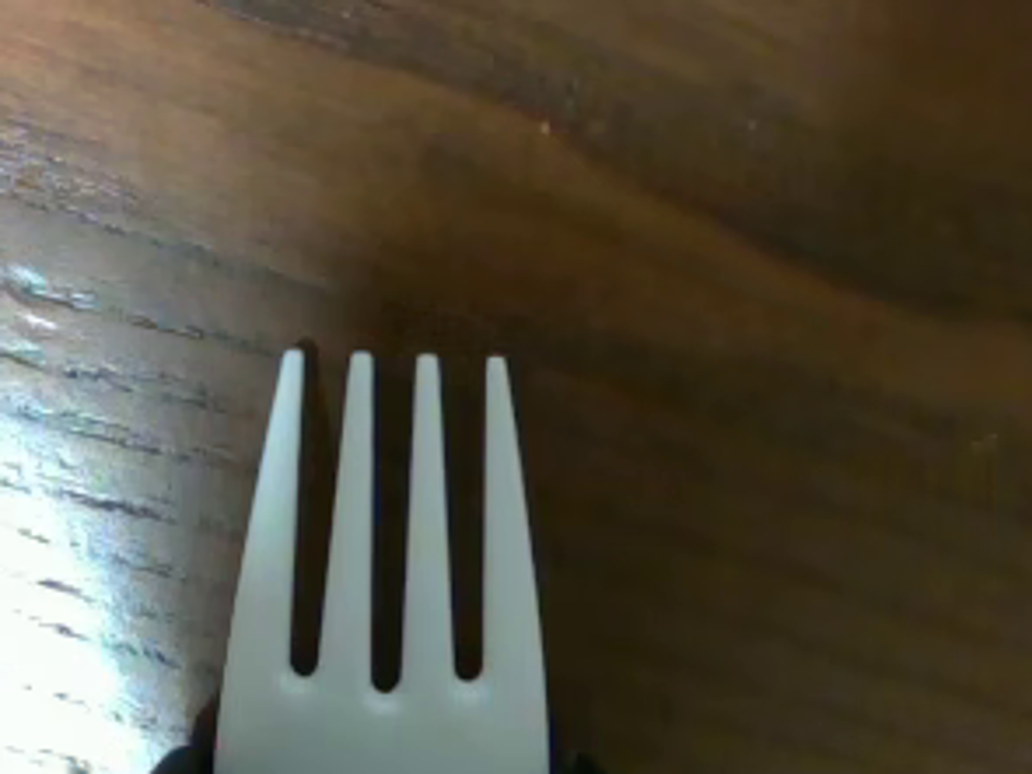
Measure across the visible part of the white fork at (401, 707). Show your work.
Physical size ≈ 2.4 cm
Endpoints: (221, 701), (542, 712)
Size in the image = sqrt((542 - 221)^2 + (712 - 701)^2) = 321 px
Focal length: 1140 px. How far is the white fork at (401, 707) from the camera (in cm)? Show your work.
Distance from the camera = focal length * physical size / size in the image = 1140 * 2.4 / 321 = 8.5 cm
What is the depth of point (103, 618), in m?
0.094
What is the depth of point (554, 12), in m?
0.082
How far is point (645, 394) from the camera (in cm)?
8.9
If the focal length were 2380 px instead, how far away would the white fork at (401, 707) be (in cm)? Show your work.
Distance from the camera = focal length * physical size / size in the image = 2380 * 2.4 / 321 = 17.8 cm
